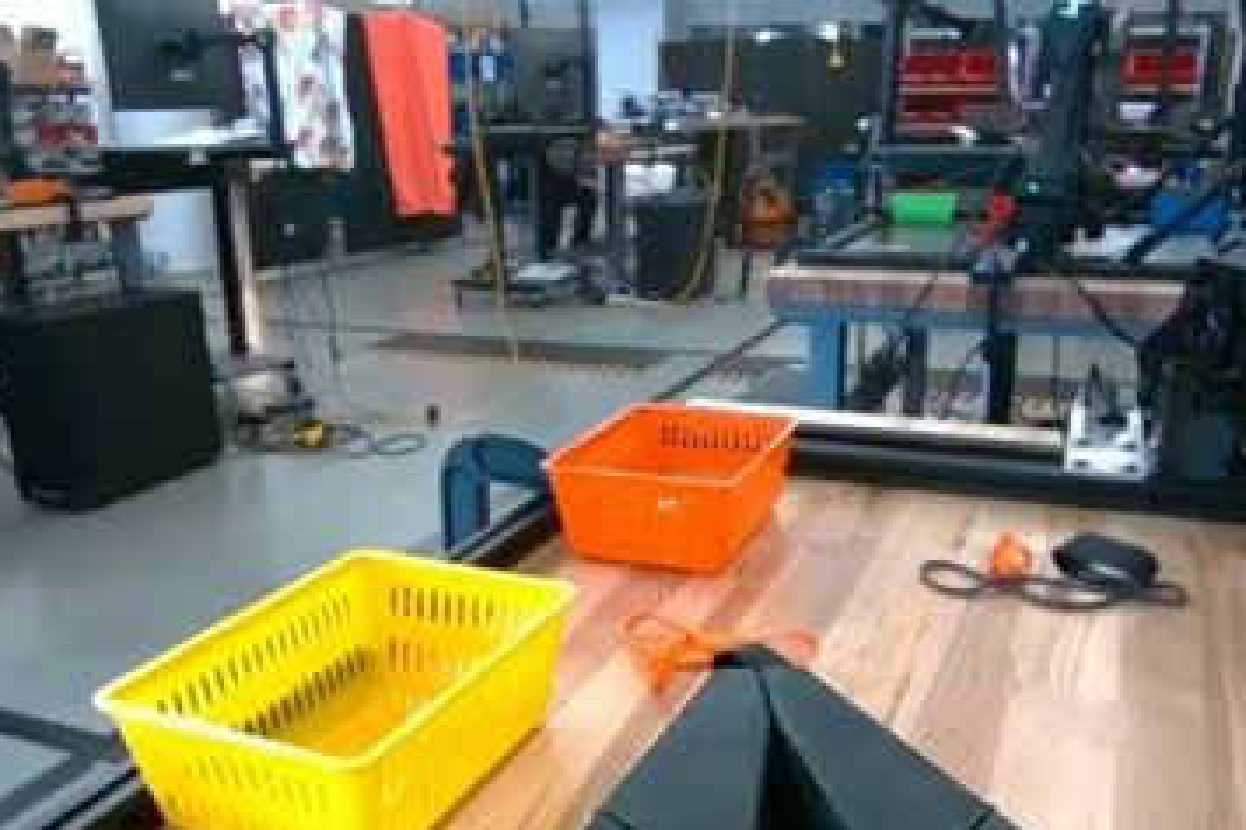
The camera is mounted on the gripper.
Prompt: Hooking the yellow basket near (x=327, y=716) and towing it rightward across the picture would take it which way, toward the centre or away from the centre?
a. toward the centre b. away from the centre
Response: a

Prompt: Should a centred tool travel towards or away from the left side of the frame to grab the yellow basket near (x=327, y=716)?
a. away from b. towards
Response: b

